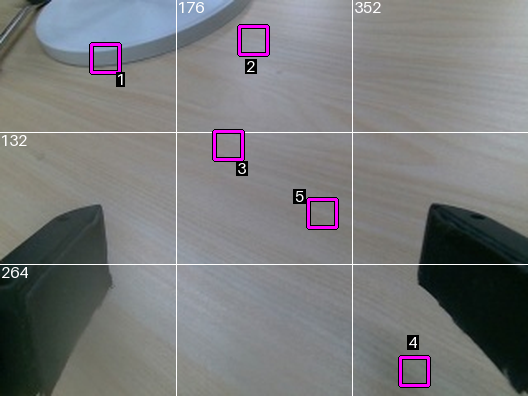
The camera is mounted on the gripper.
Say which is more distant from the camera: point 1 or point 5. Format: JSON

{"value": "point 1"}

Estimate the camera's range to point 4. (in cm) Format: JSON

{"value_cm": 12.3}

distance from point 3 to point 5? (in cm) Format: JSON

{"value_cm": 6.7}

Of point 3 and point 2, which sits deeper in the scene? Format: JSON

{"value": "point 2"}

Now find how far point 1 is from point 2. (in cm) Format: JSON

{"value_cm": 11.4}

